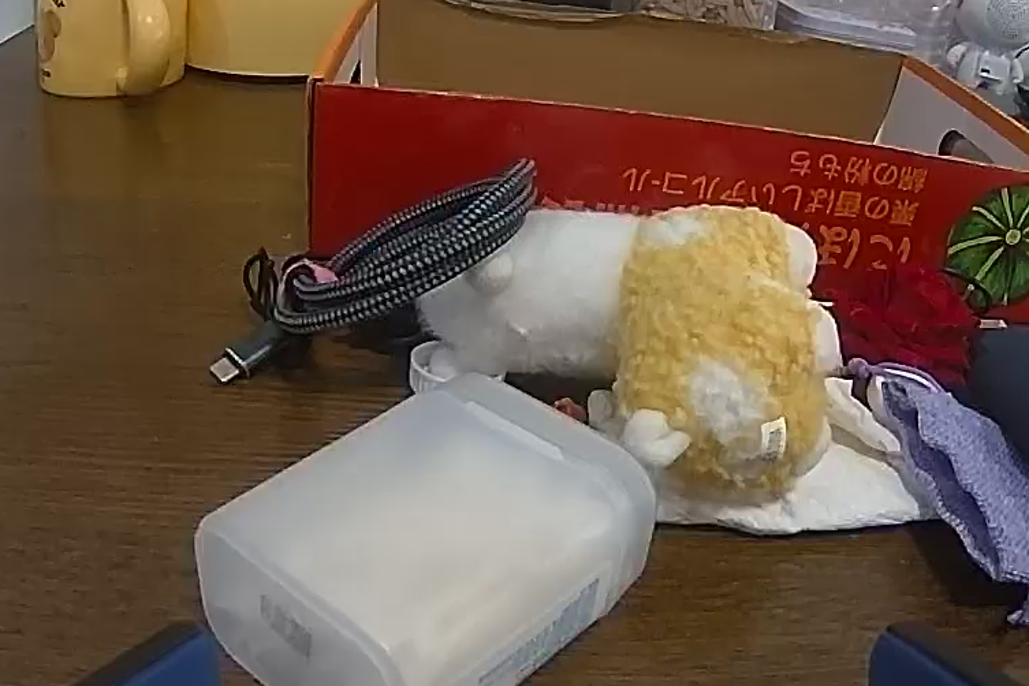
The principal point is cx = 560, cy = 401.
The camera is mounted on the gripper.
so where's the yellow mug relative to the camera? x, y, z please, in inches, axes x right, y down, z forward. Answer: (-9.9, -8.4, 20.6)
